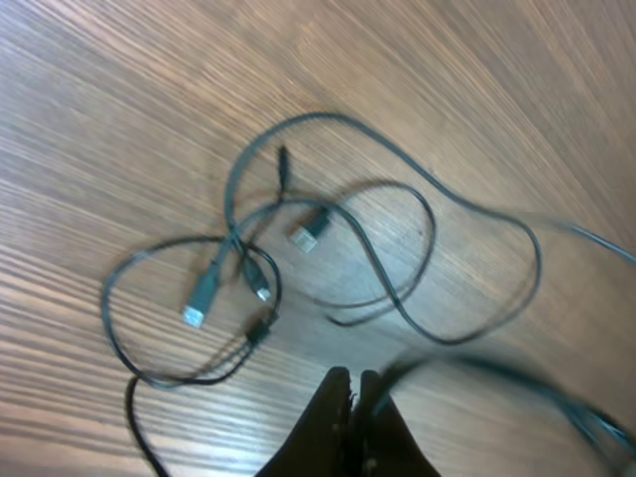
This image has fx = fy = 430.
Input: How far away does the point at (339, 265) sit from the point where this was shot?
Output: 34.3 cm
Input: Please report the distance between the lens and the point at (598, 457).
Output: 66.4 cm
Input: Tell me how far into the scene the point at (435, 199) sits, measured from the camera.
Output: 35.7 cm
